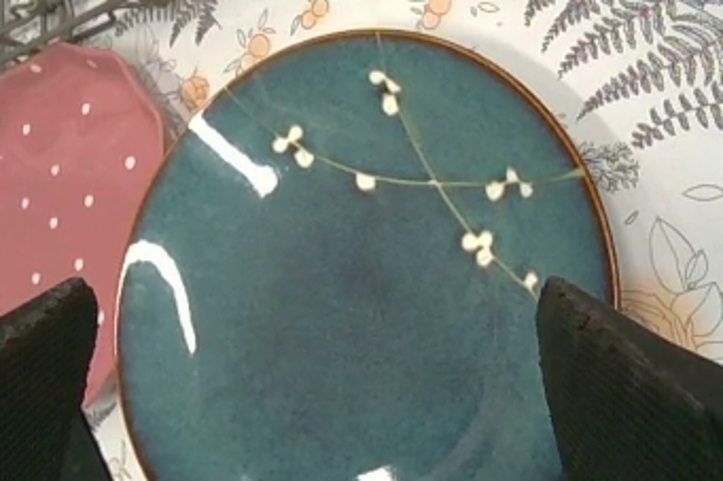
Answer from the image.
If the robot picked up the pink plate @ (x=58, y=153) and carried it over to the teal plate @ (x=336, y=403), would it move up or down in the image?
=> down
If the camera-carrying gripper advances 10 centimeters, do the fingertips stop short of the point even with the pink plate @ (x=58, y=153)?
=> yes
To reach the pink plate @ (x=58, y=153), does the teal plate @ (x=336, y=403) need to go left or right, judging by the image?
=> left
